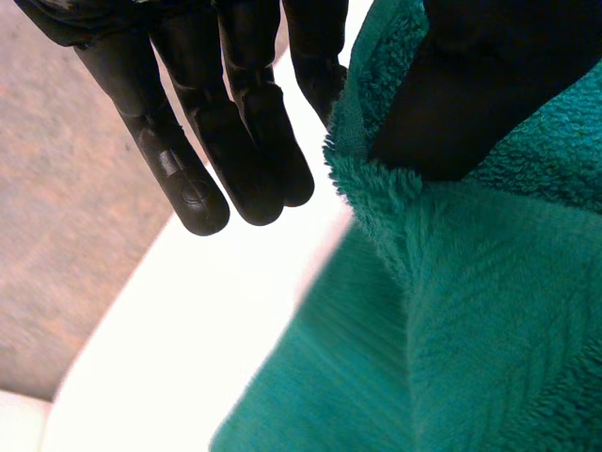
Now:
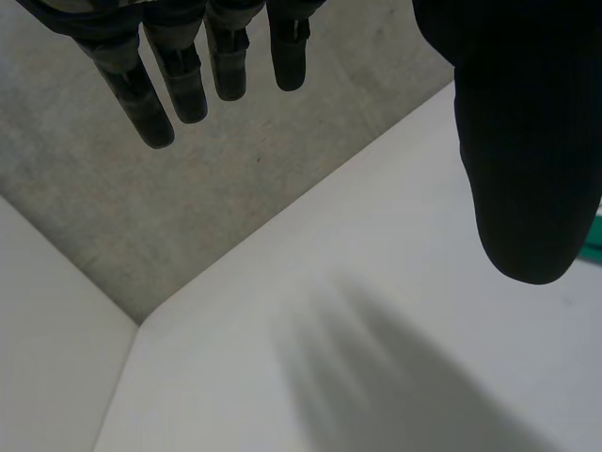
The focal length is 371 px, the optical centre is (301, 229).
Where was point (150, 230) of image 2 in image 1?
[15, 283]
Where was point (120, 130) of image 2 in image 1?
out of view
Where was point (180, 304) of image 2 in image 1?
[91, 361]
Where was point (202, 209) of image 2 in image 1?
[78, 233]
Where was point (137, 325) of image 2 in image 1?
[51, 401]
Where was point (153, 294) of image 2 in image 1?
[57, 356]
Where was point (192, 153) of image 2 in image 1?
[30, 165]
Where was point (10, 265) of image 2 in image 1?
out of view
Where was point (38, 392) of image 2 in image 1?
out of view
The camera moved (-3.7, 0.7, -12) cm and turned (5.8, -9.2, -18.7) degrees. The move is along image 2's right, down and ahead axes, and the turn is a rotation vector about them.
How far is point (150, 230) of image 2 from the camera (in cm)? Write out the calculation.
Same point in image 1: (15, 283)
Lens distortion: small
Corrected for the turn = (15, 283) rotated by (-5.8, 9.2, 18.7) degrees = (90, 237)
Disparity in x = 90 - 150 = -60 px
Pixels from centre = 90 - 301 = -211 px
Depth = (focal length * move right - pixels from centre * move ahead) / disparity = (371 * (-3.7) - (-211) * (-12)) / (-60) = (-1372.7 - 2532) / (-60) = -3904.7 / (-60) = 65.1 cm
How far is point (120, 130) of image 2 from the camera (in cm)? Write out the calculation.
Same point in image 1: out of view, so can't triangulate
Estimated depth ≈ 59.2 cm
